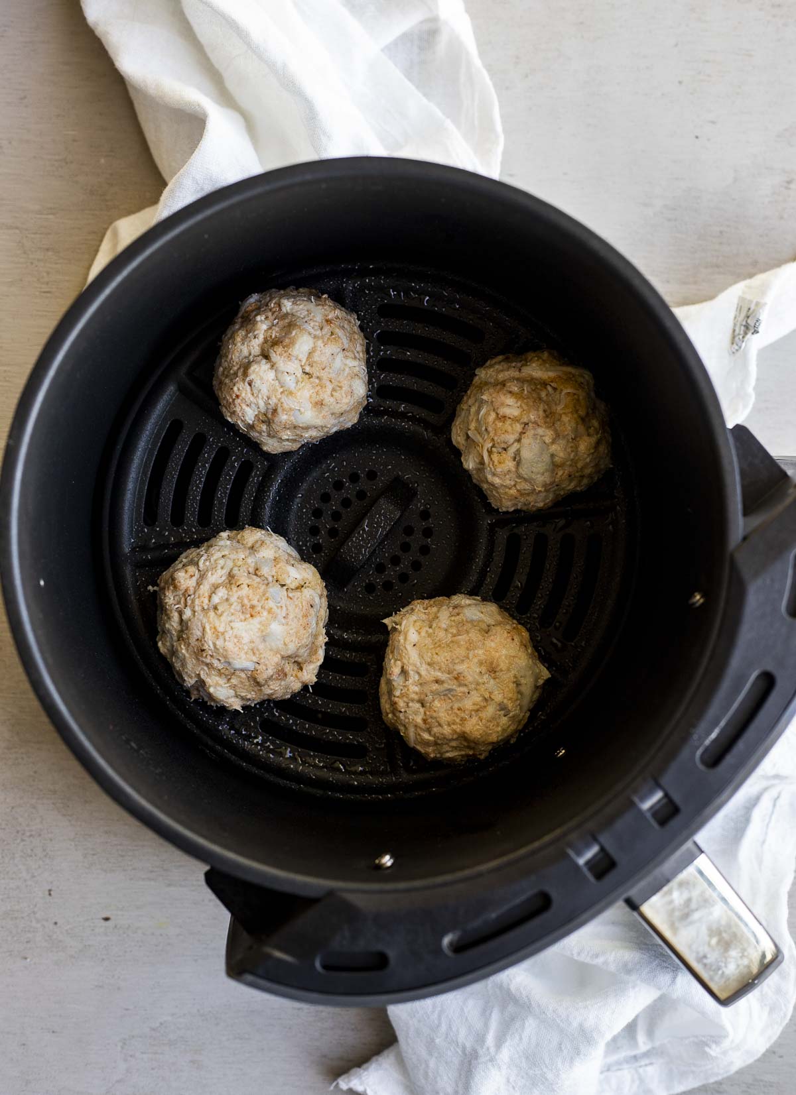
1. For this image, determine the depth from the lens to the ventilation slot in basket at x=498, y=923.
36.8 centimeters
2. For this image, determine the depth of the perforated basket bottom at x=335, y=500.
48.2 centimeters
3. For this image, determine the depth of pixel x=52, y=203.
48.9 centimeters
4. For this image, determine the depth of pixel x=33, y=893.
50.2 centimeters
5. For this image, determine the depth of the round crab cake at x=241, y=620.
43.1 centimeters
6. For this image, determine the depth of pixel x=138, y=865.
49.8 centimeters
